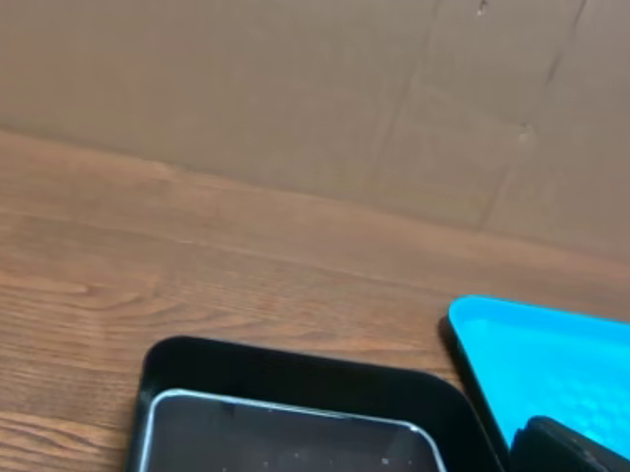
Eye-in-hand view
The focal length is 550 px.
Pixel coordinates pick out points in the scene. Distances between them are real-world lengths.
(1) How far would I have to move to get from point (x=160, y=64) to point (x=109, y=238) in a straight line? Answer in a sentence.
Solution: I'd say 21.5 cm.
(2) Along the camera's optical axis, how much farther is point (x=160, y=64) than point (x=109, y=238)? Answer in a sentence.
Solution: Point (x=160, y=64) sits 11.7 cm further back.
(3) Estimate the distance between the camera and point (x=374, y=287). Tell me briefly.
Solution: Roughly 49.0 cm from the viewpoint.
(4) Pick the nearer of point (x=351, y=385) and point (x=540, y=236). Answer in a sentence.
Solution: Point (x=351, y=385) is closer to the camera.
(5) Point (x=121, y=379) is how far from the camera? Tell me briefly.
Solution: Close to 31.2 cm.
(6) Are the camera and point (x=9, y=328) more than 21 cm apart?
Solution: yes
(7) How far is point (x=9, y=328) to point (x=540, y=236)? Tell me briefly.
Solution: About 59.4 cm, straight-line.
